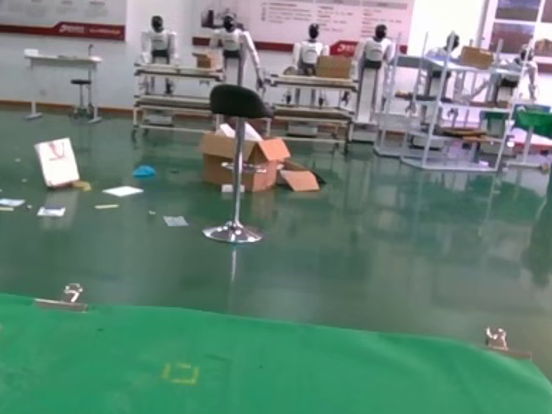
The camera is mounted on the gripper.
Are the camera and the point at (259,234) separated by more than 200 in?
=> nope
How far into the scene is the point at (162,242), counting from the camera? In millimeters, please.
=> 3044 mm
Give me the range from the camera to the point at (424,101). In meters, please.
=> 5.130 m
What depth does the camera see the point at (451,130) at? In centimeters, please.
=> 516.2 cm
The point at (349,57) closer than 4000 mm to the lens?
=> nope
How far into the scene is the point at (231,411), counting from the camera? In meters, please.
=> 0.555 m
